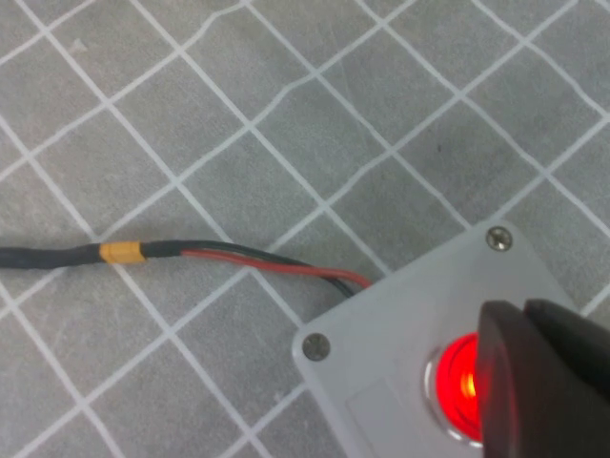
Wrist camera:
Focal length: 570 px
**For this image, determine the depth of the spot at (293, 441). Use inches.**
Its depth is about 8.1 in.

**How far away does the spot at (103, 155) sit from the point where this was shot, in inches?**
Around 9.5 in.

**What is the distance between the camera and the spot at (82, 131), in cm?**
Somewhere near 24.5 cm.

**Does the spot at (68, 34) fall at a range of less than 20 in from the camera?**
yes

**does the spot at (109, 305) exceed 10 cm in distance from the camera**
yes

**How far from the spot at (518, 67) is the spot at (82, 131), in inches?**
It's about 7.4 in.

